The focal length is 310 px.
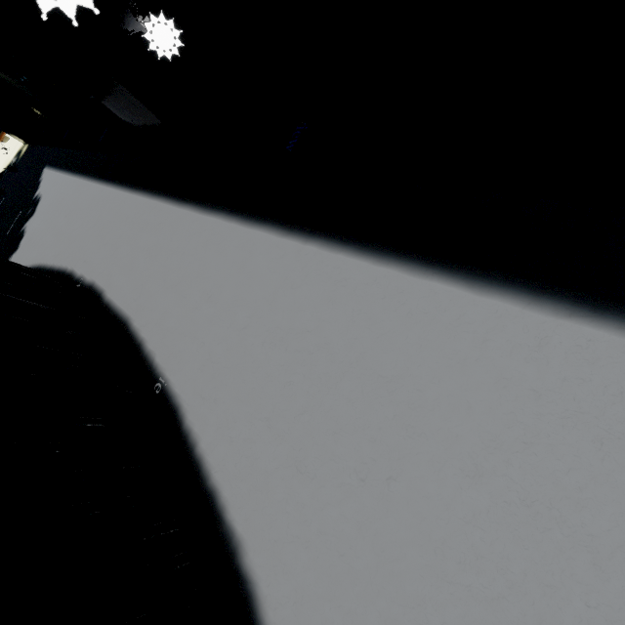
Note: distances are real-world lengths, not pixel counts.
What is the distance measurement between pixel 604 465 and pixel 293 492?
4.68 feet

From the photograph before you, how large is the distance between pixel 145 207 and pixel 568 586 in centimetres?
474

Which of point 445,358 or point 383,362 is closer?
point 445,358

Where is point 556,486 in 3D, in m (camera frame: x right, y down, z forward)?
(0.97, 0.69, 1.24)

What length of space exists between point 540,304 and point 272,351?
1.56 metres

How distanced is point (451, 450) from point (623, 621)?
2.27 ft

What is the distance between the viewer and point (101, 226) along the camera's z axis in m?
4.48

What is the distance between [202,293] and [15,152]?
12.6 m

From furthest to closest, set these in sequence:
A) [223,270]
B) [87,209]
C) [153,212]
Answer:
[87,209] > [153,212] > [223,270]

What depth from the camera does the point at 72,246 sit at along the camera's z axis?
15.8ft

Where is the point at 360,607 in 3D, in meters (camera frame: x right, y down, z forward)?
(0.22, 1.36, 1.43)

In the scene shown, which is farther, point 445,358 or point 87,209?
point 87,209

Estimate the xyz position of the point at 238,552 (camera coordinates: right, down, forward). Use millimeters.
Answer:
(-429, 1396, 1819)

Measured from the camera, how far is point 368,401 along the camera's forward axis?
5.64 ft

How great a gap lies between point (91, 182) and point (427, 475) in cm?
659

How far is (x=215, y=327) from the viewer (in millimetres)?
2559

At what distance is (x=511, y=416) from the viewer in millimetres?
1395

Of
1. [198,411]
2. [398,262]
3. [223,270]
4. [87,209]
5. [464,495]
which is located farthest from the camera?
[87,209]

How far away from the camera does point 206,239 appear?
9.94 ft

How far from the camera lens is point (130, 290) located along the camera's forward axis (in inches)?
136

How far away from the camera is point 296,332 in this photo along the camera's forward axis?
7.00 ft

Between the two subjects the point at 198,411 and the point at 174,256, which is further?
the point at 174,256

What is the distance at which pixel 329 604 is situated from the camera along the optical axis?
1.50 meters
